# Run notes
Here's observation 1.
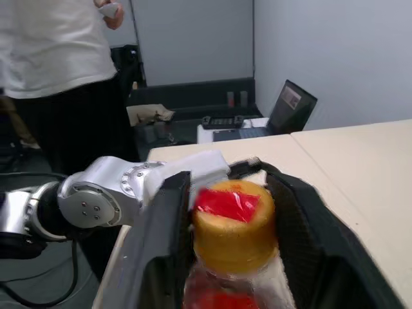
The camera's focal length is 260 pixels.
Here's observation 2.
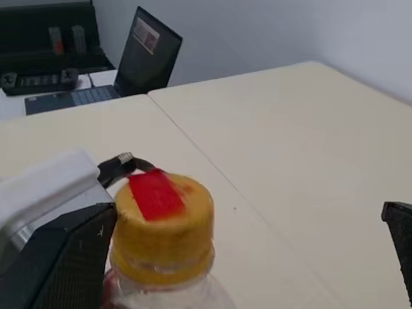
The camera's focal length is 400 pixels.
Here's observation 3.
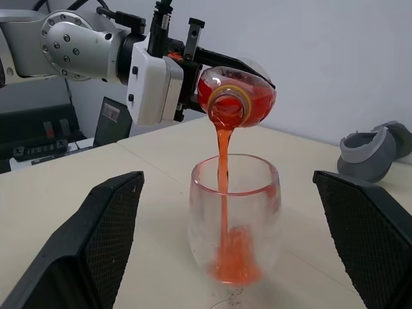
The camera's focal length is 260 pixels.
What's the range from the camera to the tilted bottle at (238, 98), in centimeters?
17.1 cm.
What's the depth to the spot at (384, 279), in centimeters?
6.4 cm.
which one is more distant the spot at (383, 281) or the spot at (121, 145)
The spot at (121, 145).
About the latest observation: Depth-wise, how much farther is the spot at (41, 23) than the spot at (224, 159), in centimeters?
3.9 cm.
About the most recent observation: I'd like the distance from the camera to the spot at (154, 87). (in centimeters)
17.3 cm.
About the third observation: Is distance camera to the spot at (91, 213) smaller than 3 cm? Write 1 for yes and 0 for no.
0
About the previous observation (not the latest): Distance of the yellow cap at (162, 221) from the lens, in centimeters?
10.2 cm.
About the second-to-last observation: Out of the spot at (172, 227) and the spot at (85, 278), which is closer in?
The spot at (85, 278).
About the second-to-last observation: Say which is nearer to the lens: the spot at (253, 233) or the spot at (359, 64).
The spot at (253, 233).
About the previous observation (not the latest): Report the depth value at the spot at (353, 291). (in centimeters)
34.0 cm.
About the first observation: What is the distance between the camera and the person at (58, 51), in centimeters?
70.6 cm.
